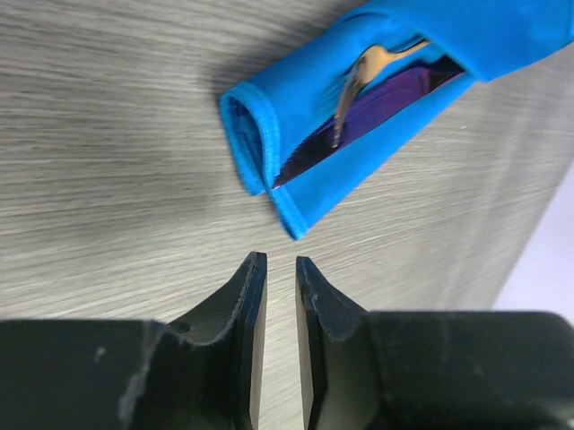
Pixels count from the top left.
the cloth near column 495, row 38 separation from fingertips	0.184 meters
